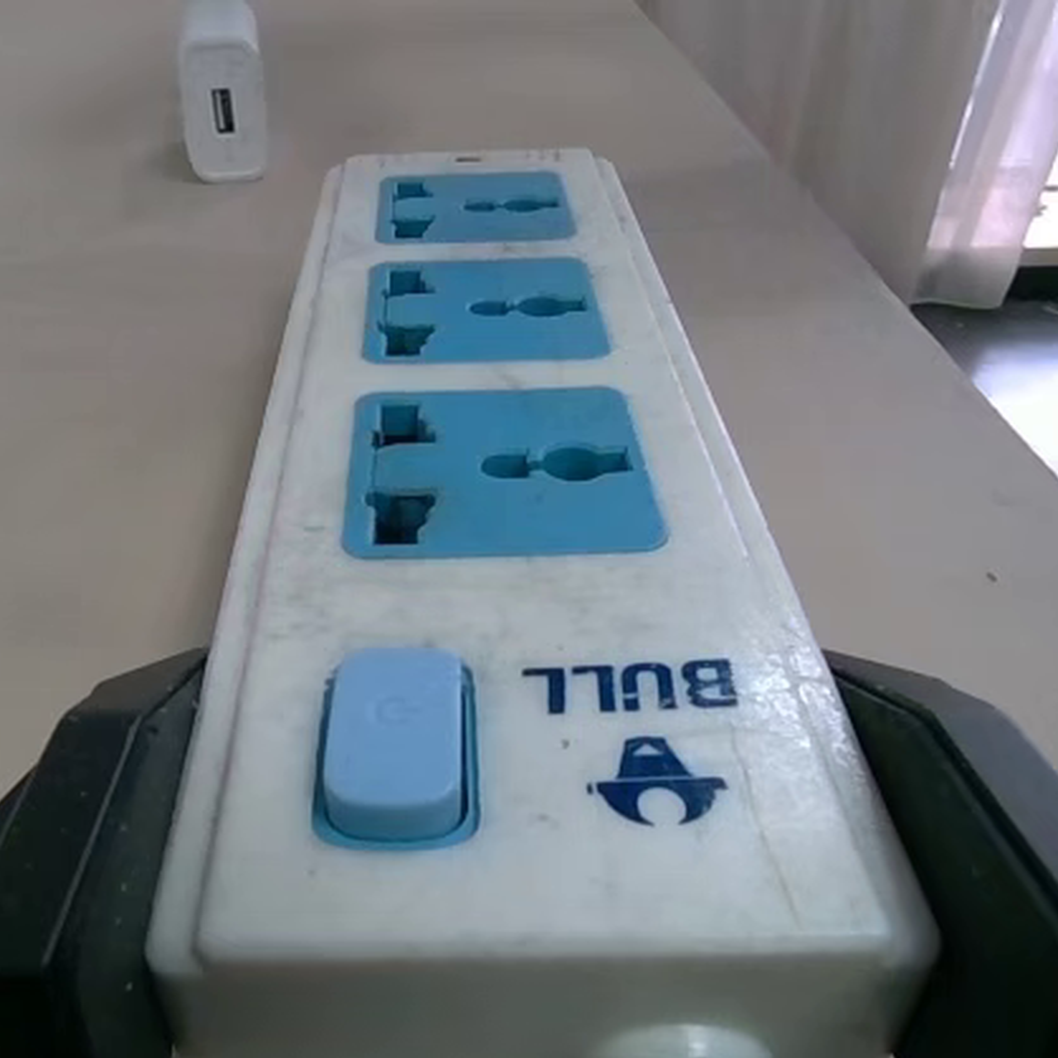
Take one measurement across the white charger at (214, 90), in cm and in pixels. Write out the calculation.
Real size ≈ 2.1 cm
Edges: (182, 93), (262, 86)
Apparent size = √((262 - 182)² + (93 - 86)²) = 80 px
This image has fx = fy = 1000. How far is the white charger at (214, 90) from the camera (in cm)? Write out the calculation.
Distance from the camera = focal length · real size / apparent size = 1000 · 2.1 / 80 = 26.2 cm
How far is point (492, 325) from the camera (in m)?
0.14
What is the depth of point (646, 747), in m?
0.08
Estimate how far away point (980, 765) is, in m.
0.07
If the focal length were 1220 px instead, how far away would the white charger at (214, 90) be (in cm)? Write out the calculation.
Distance from the camera = focal length · real size / apparent size = 1220 · 2.1 / 80 = 32.0 cm
